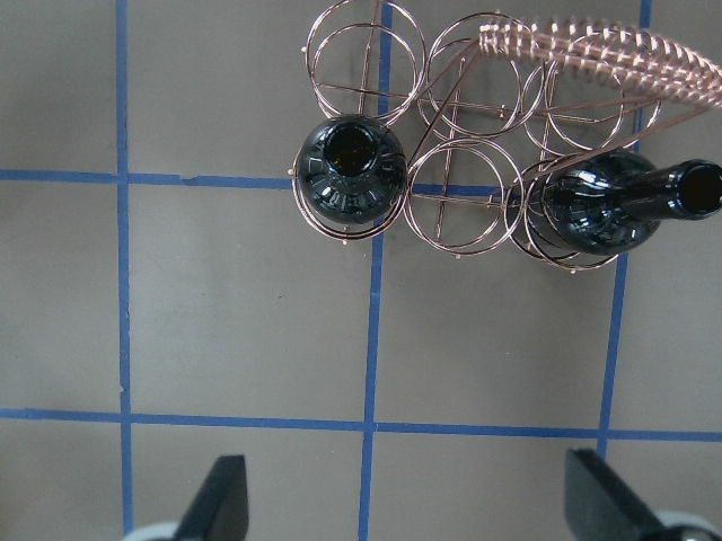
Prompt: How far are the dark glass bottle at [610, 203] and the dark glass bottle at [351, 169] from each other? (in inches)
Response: I get 6.7 in.

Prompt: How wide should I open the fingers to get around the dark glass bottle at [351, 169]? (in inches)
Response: Something like 2.7 in.

